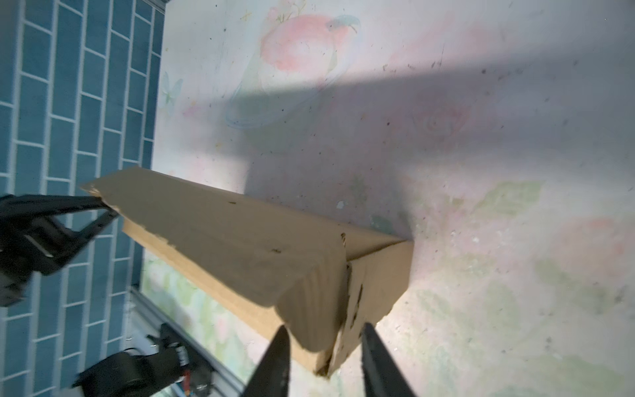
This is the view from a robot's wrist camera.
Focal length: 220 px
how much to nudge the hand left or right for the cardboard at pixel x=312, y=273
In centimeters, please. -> 0.3 cm to the left.
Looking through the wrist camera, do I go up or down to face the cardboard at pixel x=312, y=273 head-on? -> Up.
